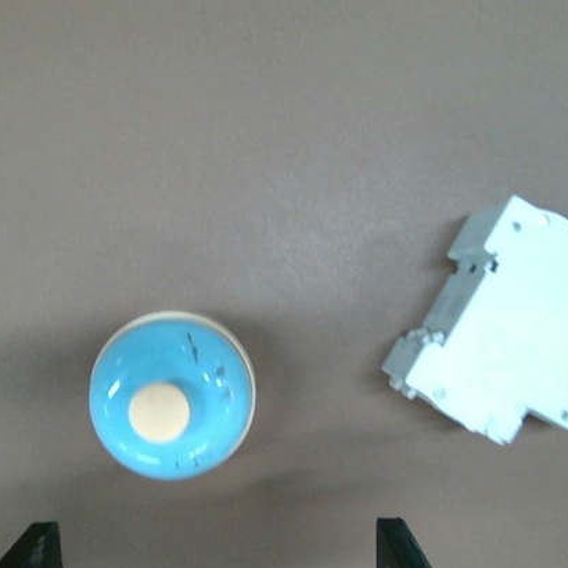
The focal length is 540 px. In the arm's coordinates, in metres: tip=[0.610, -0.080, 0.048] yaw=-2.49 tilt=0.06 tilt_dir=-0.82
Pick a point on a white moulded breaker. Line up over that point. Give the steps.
White moulded breaker: pixel (520, 338)
Where the gripper would land: (226, 474)
Error right in the picture ≈ 0.102 m
Error up in the picture ≈ 0.056 m
Picture right, in the arm's axes = (cos(yaw), sin(yaw)) = (cos(-2.49), sin(-2.49)) = (-0.795, -0.606)
Picture up, in the arm's axes = (-sin(yaw), cos(yaw)) = (0.606, -0.795)
Move = error right · picture right + error up · picture up = 0.102 · (-0.795, -0.606) + 0.056 · (0.606, -0.795) = (-0.047, -0.106) m
Target = tip + move = (0.610, -0.080) + (-0.047, -0.106) = (0.563, -0.186) m
Distance to move = √((-0.047)² + (-0.106)²) = 0.116 m
Already lined up (within 0.02 m)? 0.116 ≥ 0.02, so no
